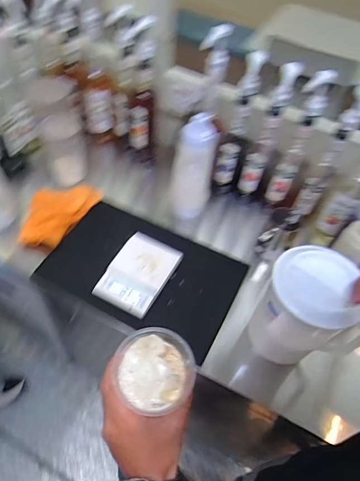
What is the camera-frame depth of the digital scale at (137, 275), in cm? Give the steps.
Opposite edges: (158, 241), (115, 306)
Real size across the view ≈ 18.5 cm
Apparent size = √((158 - 115)² + (306 - 241)²) = 78 px
Focal length ≈ 350 px
Depth = focal length · real size / apparent size = 350 · 18.5 / 78 = 83.0 cm
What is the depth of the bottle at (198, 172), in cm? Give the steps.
Opposite edges: (202, 112), (184, 219)
Real size across the view ≈ 26.2 cm
Apparent size = √((202 - 184)² + (219 - 112)²) = 109 px
Depth = focal length · real size / apparent size = 350 · 26.2 / 109 = 84.1 cm
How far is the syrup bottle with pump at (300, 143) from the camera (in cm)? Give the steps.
Opposite edges: (324, 70), (275, 204)
Real size across the view ≈ 33.8 cm
Apparent size = √((324 - 275)² + (204 - 70)²) = 143 px
Depth = focal length · real size / apparent size = 350 · 33.8 / 143 = 82.7 cm
